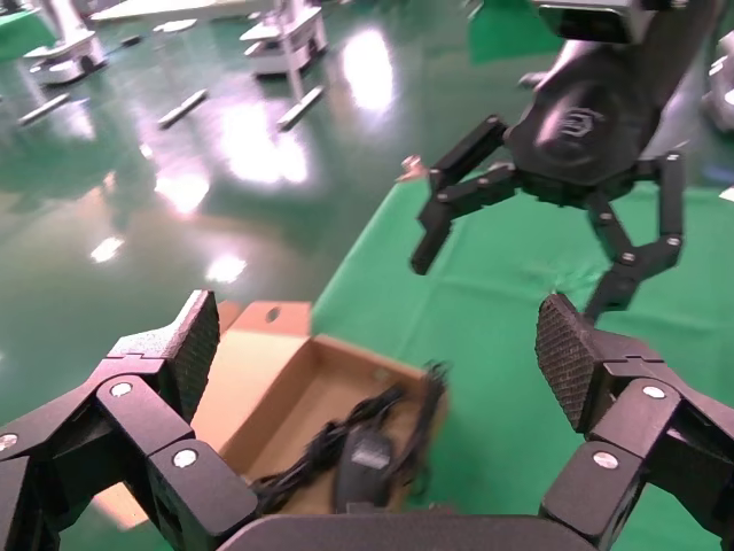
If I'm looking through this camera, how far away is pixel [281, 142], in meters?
Roughly 2.48 m.

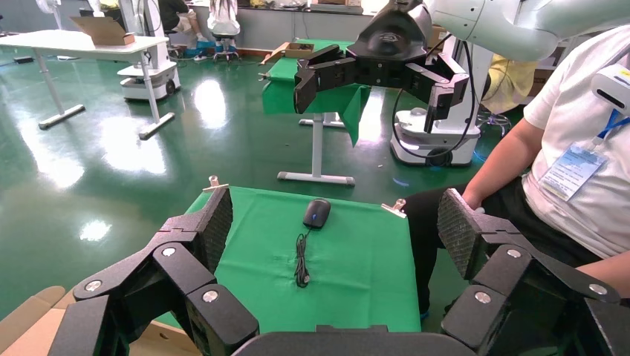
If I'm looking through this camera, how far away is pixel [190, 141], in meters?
Roughly 2.48 m.

